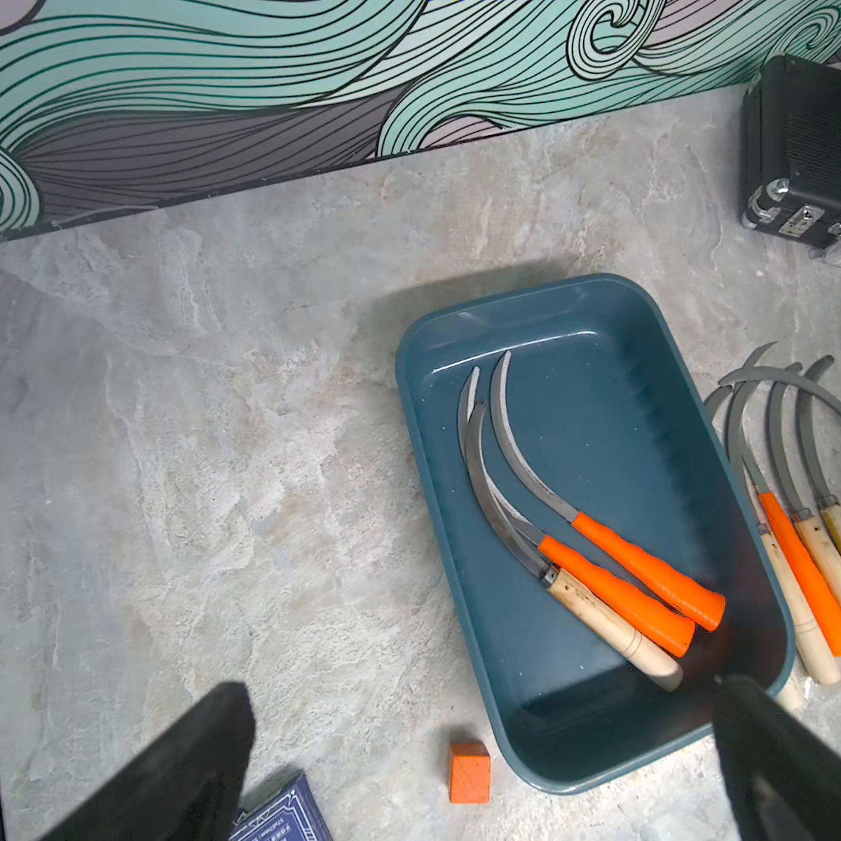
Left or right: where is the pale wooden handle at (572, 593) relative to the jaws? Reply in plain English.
Right, no doubt.

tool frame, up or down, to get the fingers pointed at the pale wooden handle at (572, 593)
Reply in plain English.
You'd move down.

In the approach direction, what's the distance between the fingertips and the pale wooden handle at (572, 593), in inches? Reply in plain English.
9.1 inches along the approach axis.

